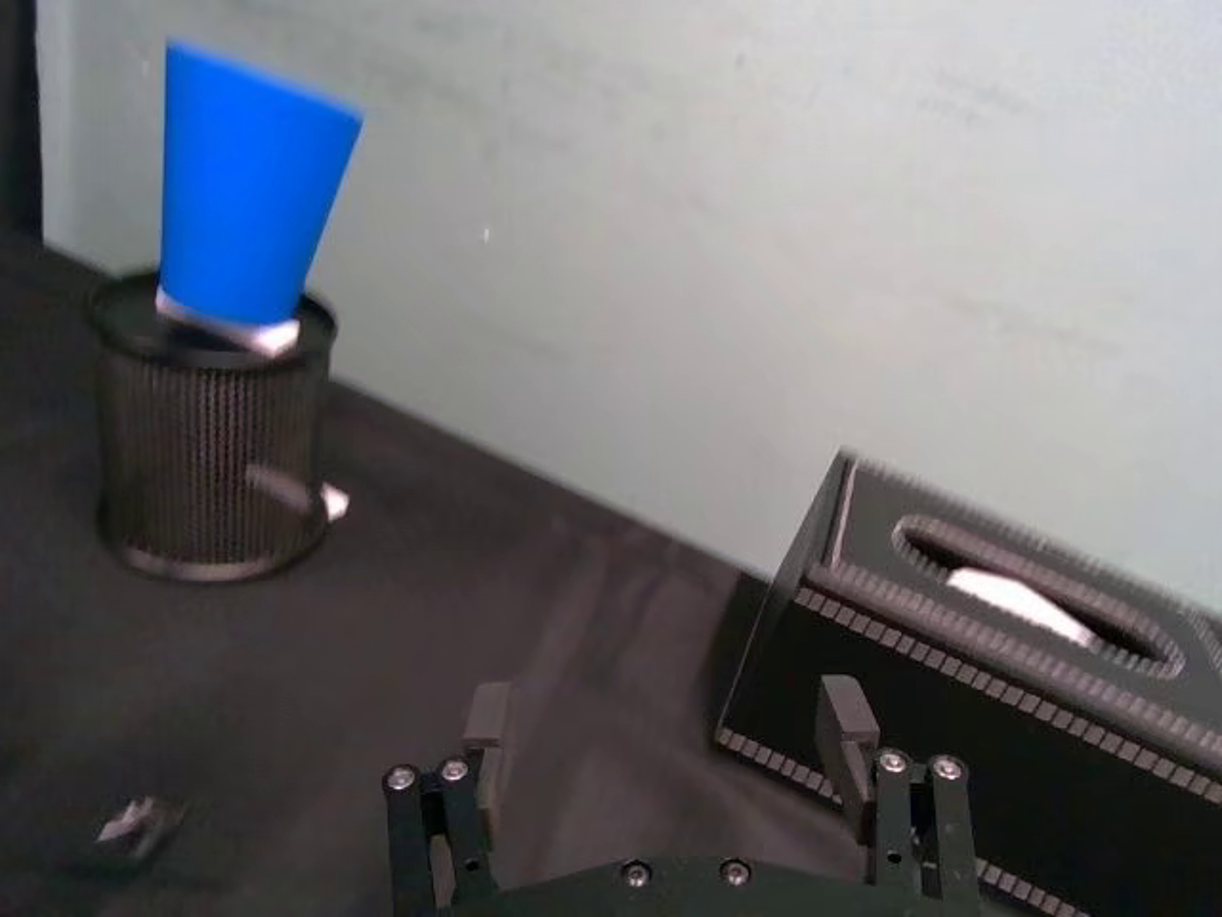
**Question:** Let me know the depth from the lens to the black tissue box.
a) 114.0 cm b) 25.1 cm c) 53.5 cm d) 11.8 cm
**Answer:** b) 25.1 cm

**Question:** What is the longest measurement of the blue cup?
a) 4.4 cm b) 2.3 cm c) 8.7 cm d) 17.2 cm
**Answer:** c) 8.7 cm

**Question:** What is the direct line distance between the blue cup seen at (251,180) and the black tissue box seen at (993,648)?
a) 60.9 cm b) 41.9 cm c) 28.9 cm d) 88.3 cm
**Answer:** c) 28.9 cm

